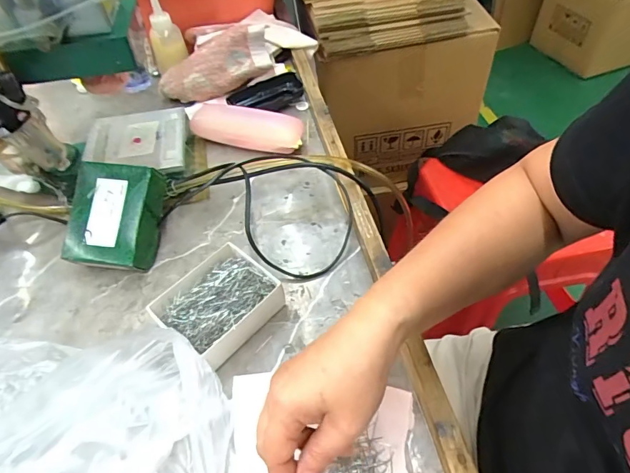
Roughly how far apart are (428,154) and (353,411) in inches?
24.20

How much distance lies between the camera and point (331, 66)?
712 millimetres

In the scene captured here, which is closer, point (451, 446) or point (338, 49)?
point (451, 446)

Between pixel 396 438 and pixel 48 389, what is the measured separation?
0.941 feet

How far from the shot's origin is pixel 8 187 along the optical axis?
54.2 cm

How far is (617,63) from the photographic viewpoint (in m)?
1.670

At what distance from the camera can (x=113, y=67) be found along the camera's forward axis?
411mm

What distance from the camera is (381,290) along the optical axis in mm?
301

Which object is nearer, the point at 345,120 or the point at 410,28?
the point at 410,28

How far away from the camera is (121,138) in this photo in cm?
52.5

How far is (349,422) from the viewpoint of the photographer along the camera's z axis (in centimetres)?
25.9

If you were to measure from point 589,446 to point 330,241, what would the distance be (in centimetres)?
28.9

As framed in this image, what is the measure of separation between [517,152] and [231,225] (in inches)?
18.54

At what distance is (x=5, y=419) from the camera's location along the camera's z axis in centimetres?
34.0

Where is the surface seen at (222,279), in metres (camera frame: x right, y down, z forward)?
(-0.087, 0.040, 0.399)

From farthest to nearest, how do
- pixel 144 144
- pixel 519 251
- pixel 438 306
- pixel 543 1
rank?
pixel 543 1
pixel 144 144
pixel 519 251
pixel 438 306

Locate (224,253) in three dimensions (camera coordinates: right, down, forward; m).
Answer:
(-0.091, 0.017, 0.429)

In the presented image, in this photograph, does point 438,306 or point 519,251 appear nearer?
point 438,306

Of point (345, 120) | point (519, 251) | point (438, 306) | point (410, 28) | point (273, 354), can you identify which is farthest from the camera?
point (345, 120)

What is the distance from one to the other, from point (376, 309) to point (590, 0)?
171.3 cm

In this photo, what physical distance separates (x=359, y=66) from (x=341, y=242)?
38.7cm

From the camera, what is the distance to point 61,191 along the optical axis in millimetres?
502

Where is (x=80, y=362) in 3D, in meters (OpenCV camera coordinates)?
(-0.203, 0.109, 0.369)
